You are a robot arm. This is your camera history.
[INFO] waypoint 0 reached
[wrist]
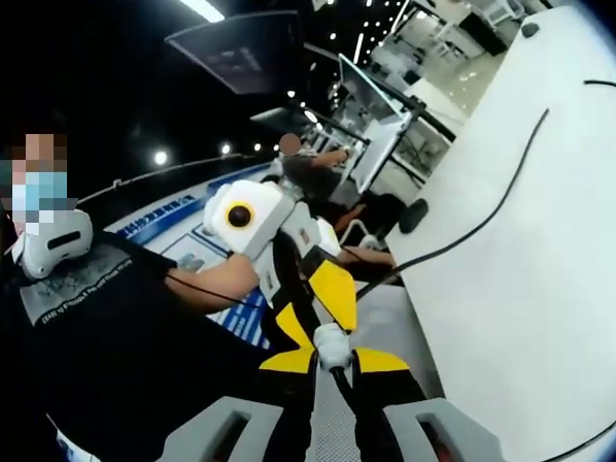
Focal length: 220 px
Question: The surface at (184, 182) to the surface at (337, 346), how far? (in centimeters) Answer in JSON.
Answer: {"result_cm": 312}

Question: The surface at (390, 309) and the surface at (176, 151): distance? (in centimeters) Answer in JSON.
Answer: {"result_cm": 299}

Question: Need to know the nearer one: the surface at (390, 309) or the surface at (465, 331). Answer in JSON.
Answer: {"result": "surface at (465, 331)"}

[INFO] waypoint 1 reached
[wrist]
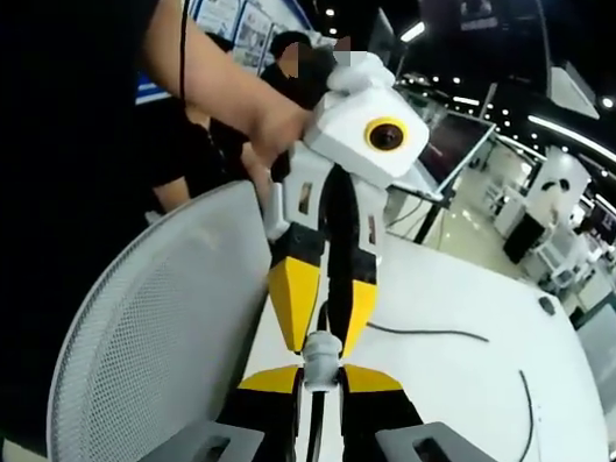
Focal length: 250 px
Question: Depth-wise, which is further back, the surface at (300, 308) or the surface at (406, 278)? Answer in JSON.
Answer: {"result": "surface at (406, 278)"}

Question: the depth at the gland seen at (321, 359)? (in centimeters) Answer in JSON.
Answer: {"result_cm": 11}

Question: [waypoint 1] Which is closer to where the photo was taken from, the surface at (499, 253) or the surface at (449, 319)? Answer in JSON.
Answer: {"result": "surface at (449, 319)"}

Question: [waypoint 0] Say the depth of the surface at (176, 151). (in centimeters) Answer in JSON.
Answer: {"result_cm": 234}

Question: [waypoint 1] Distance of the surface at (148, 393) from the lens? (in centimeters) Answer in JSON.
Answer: {"result_cm": 16}

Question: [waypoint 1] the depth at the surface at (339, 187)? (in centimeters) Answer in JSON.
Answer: {"result_cm": 17}

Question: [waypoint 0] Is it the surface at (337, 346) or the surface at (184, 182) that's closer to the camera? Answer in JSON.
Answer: {"result": "surface at (337, 346)"}

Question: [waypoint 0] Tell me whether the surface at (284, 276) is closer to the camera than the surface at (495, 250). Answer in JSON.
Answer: {"result": true}

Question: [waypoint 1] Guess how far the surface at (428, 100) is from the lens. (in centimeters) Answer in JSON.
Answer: {"result_cm": 468}

